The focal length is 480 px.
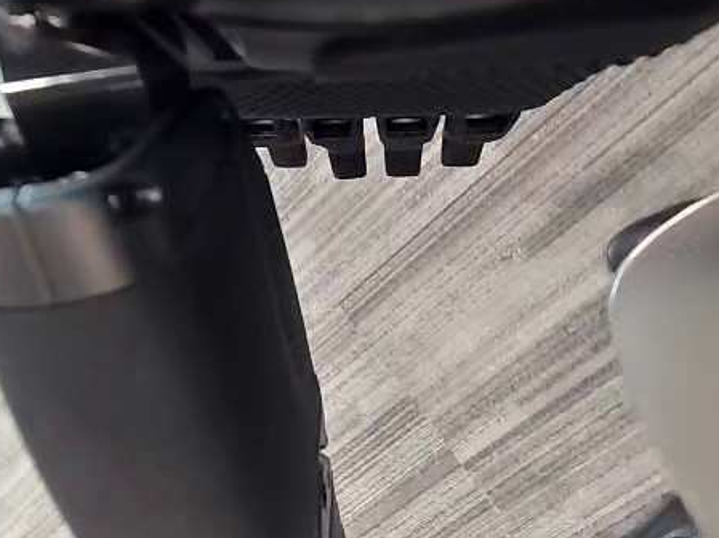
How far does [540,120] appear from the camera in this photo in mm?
519

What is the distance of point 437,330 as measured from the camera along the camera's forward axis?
562mm

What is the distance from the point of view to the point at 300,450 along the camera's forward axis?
0.217ft

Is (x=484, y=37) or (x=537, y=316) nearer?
(x=484, y=37)

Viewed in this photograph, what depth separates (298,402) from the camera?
6.6cm

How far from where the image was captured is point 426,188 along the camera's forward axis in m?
0.565

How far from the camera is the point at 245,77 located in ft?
0.205

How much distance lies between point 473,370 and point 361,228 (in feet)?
0.695

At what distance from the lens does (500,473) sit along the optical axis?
0.551m

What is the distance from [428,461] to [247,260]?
57.6cm

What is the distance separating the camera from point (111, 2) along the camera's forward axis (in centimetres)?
4.4

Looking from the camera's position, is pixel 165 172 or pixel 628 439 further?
pixel 628 439

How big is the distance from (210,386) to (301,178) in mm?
580

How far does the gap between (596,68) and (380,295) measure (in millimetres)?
532

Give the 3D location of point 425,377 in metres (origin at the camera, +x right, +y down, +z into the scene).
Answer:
(0.077, 0.126, 0.570)

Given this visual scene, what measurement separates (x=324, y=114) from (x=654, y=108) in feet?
1.726

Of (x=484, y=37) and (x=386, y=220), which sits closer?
(x=484, y=37)

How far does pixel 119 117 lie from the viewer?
1.95 inches

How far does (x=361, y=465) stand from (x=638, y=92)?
52.5cm

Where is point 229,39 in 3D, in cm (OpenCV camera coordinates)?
(-1.4, -2.5, 5.1)

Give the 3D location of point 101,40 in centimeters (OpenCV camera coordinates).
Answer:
(-2.7, -2.4, 4.8)
